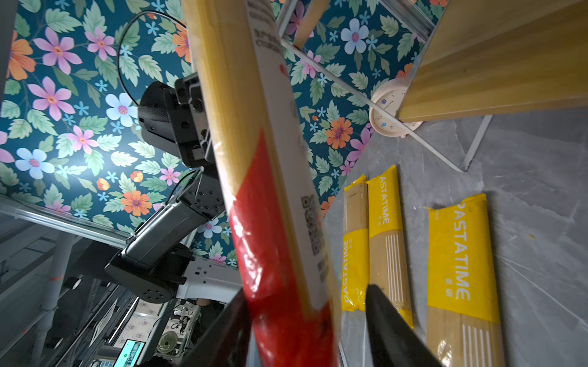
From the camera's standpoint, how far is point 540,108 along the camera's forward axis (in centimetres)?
15.7

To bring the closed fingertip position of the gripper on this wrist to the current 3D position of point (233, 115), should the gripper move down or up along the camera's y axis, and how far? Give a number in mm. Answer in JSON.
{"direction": "up", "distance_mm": 71}

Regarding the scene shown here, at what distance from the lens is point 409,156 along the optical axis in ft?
1.57

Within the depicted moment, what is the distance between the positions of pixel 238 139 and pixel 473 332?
33.2 centimetres

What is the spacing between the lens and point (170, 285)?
38.9cm

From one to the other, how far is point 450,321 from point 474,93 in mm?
260

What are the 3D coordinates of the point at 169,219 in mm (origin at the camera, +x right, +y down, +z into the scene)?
(-210, 60, 313)

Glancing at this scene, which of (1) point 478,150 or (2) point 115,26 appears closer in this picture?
(1) point 478,150

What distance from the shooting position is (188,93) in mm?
171

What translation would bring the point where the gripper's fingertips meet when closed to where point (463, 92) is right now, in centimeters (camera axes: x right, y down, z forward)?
(16.6, -13.4, 12.2)

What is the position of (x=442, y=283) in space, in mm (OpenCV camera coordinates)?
(189, 141, 289)

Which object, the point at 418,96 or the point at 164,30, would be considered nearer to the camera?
the point at 418,96

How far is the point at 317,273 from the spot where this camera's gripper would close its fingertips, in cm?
2.4

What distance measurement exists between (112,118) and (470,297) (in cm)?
89.2

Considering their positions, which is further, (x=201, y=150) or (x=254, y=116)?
(x=201, y=150)

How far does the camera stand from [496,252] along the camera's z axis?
0.892ft

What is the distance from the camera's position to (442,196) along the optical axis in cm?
36.8

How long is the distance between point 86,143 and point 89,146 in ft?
0.04

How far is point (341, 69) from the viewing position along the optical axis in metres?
0.66

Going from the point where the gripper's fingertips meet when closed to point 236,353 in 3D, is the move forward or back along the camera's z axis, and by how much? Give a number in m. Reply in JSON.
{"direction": "back", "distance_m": 0.020}

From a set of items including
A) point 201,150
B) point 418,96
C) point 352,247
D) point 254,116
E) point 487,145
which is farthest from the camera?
point 352,247

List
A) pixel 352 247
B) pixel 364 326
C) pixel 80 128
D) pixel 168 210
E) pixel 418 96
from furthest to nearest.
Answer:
pixel 80 128 → pixel 352 247 → pixel 364 326 → pixel 168 210 → pixel 418 96

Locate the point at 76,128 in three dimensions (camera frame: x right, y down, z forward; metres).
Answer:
(-0.662, -0.129, 0.588)

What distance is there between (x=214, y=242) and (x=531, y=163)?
33.82 inches

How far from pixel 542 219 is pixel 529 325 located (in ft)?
0.37

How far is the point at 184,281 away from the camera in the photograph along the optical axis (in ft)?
1.31

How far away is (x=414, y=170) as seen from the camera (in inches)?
17.66
